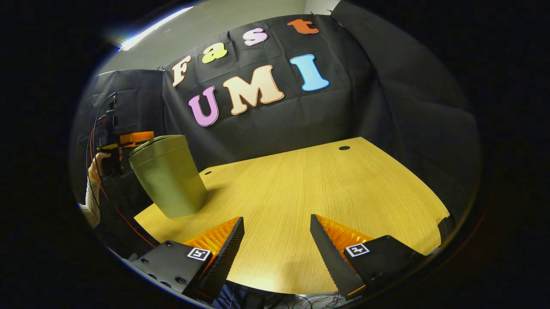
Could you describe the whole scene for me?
A fisheye view shows a light wooden desk with an olive-green bin standing on its left side. Behind it, colourful letters spelling "Fast UMI" hang on a black cloth backdrop. Two black and orange gripper fingers reach in from the bottom of the picture.
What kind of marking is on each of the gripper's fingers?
A small black-and-white square marker
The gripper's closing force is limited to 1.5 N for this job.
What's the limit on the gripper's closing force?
1.5 N
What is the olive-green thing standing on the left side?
A bin or bucket-like container
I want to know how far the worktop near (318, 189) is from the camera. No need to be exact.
36 cm
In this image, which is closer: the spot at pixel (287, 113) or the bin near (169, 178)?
The bin near (169, 178)
